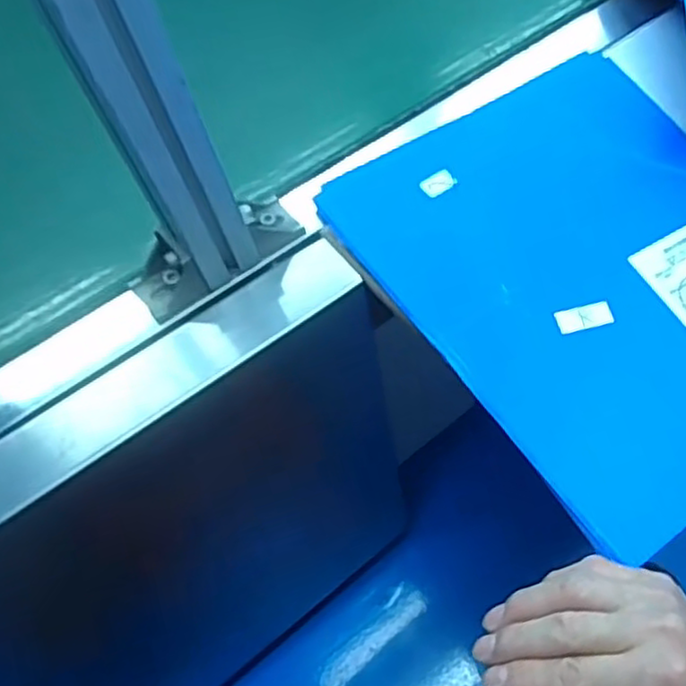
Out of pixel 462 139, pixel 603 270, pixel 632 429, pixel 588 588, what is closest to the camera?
pixel 588 588

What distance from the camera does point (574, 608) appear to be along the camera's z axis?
0.324m

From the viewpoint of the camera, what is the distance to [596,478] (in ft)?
1.323

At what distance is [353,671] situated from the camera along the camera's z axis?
1145mm

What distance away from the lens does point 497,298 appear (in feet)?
1.534

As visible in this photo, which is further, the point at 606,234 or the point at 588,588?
the point at 606,234

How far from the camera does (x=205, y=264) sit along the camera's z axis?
0.494m

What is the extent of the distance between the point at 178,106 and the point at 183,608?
0.883 meters

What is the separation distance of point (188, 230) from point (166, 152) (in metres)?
0.060

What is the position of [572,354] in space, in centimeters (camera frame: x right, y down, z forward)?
(15.2, 0.7, 44.4)

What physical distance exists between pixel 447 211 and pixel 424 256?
4.1cm

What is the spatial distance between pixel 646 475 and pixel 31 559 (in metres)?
0.831

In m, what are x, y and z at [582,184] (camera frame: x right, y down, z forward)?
(0.179, -0.118, 0.505)

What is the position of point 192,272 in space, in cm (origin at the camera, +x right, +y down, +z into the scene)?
(-9.1, -4.4, 49.2)

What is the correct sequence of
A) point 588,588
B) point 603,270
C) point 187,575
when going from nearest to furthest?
point 588,588, point 603,270, point 187,575

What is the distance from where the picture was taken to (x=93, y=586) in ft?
3.379

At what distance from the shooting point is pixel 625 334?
1.460 feet

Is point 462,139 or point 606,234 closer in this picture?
point 606,234

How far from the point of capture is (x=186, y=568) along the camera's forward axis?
1107 mm

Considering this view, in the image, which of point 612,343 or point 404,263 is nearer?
point 612,343

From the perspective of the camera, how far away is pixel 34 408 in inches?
19.03

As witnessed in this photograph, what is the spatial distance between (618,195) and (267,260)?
0.259m

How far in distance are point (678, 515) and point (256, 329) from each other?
32.9cm
